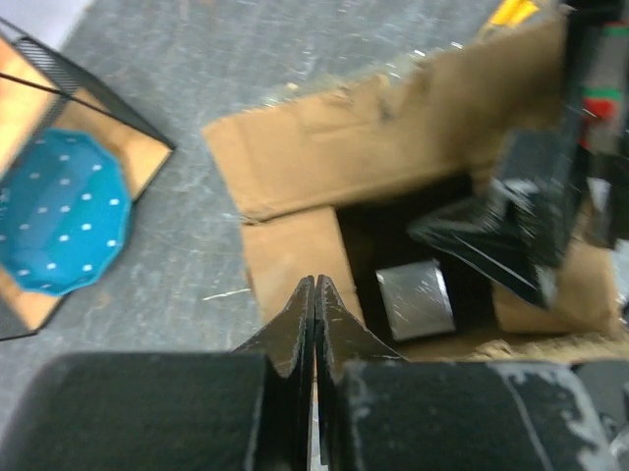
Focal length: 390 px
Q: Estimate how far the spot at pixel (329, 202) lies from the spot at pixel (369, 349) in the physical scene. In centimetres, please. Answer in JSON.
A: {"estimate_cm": 11.6}
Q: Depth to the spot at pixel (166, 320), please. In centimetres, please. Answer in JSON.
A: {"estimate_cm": 45.3}
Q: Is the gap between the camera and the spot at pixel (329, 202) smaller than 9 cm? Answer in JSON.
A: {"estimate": false}
